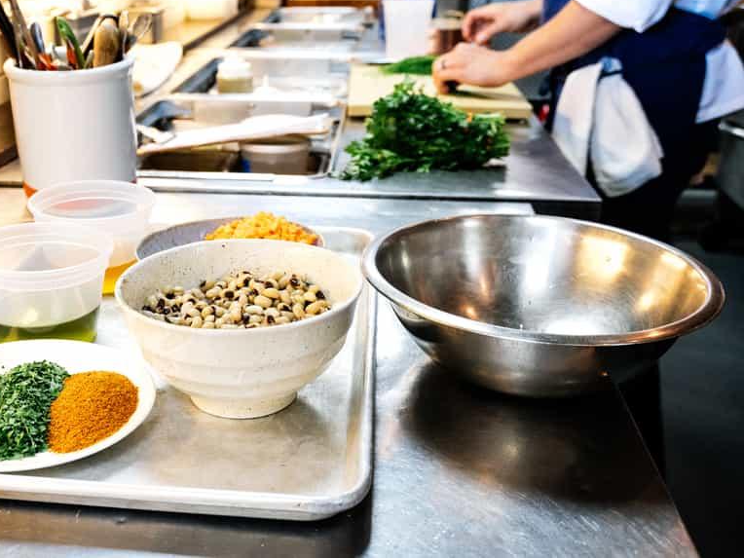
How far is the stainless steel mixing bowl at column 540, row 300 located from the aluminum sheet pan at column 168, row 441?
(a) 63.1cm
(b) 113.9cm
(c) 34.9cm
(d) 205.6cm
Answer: (c)
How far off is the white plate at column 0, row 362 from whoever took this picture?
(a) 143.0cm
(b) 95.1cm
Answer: (b)
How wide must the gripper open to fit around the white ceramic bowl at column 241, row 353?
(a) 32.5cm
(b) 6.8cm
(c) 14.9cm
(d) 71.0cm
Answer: (c)
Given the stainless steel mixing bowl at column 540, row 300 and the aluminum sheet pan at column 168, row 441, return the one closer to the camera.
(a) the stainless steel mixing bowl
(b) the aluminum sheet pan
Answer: (b)
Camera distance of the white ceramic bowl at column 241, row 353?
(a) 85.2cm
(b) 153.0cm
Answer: (a)
